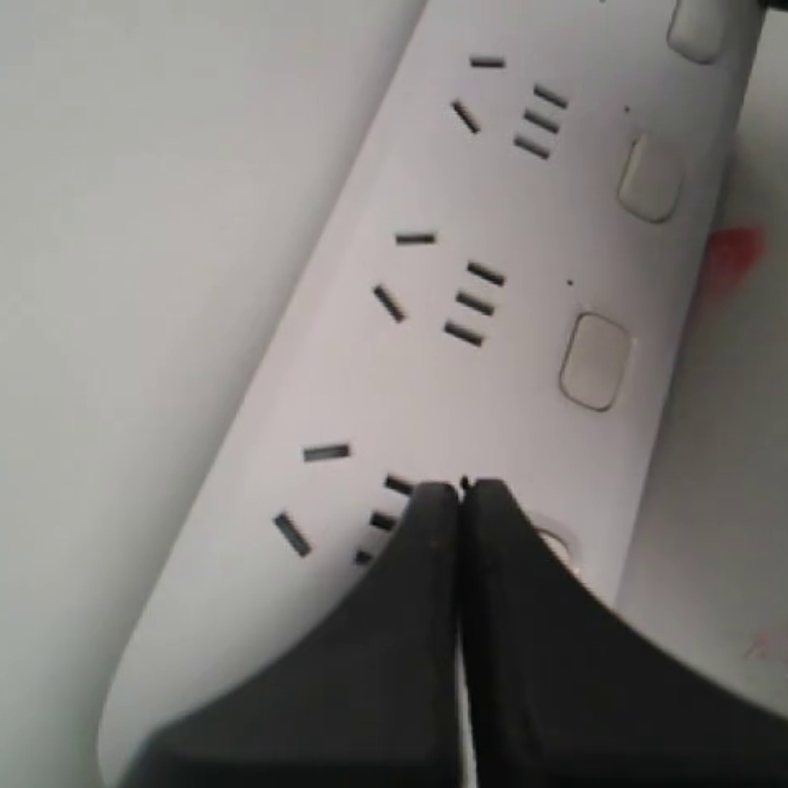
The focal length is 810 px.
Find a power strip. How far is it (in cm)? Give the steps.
Position in the image: (485, 319)
Edges: (282, 322), (641, 490)
Span in the image = √((641 − 282)² + (490 − 322)²) = 396 px
Real span ≈ 7.6 cm
Distance = focal length × real span ÷ span in the image = 810 × 7.6 ÷ 396 = 15.5 cm
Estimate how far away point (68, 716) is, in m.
0.150
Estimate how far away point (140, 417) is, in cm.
16.9
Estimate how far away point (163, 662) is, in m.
0.121
